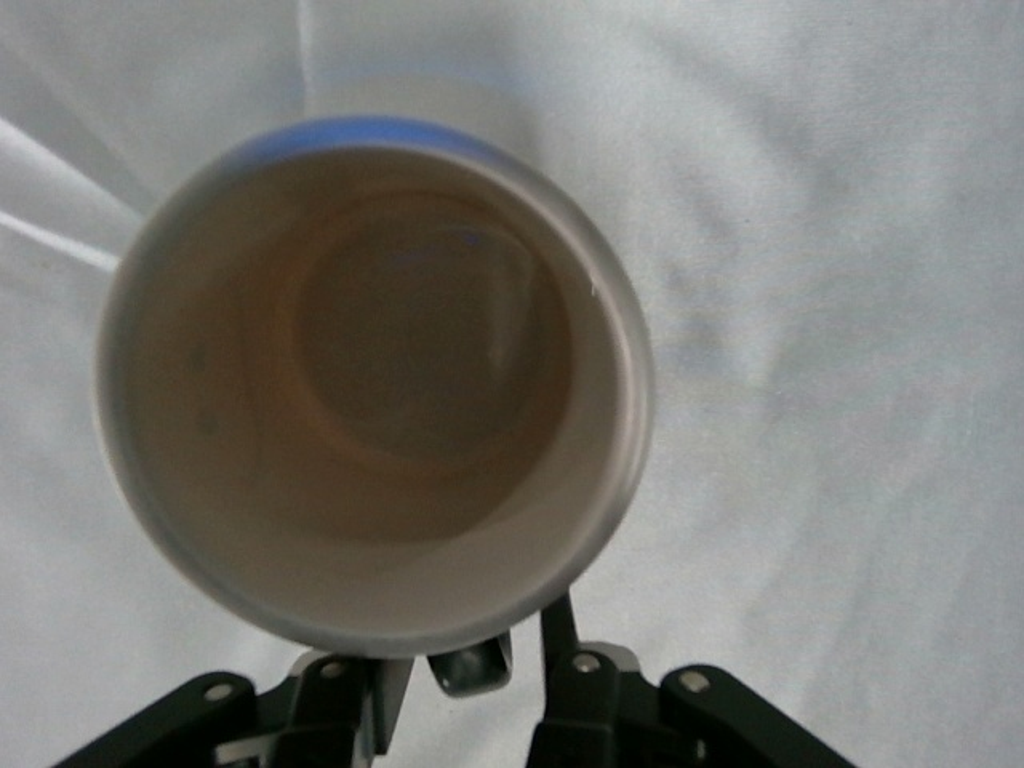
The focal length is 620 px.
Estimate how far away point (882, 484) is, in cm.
19.2
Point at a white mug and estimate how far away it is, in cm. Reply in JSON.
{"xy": [375, 368], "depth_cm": 17.4}
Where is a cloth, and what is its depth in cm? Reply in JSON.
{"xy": [797, 168], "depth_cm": 17.3}
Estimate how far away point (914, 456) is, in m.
0.19
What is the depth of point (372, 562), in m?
0.12
